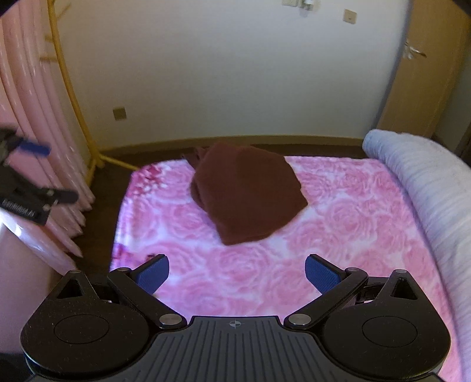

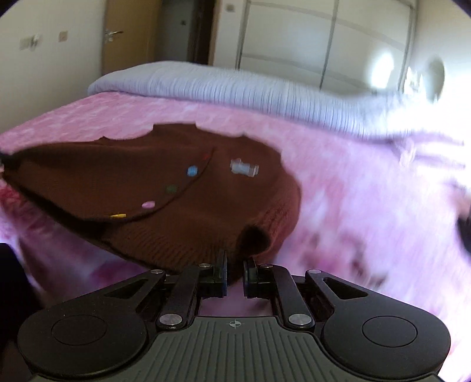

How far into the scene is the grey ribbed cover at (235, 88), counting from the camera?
About 79.2 centimetres.

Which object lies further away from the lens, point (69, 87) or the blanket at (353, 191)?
The more distant is point (69, 87).

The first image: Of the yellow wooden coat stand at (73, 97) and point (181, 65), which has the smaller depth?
The closer one is the yellow wooden coat stand at (73, 97).

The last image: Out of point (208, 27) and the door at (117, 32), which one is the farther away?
Point (208, 27), it's more distant.

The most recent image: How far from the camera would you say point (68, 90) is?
I'd estimate 128.5 centimetres.

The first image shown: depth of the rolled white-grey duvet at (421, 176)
Depth: 48.6 centimetres.

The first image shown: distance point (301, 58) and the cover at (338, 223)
It's about 109.0 centimetres.

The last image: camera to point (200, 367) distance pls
Somewhere near 3.9 centimetres.

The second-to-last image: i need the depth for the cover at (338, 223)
47.9 centimetres from the camera.

